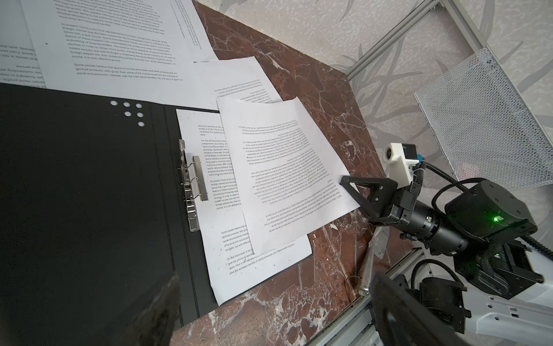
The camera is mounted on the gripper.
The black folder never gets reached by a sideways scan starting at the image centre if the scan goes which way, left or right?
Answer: right
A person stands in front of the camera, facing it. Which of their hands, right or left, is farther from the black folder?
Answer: left
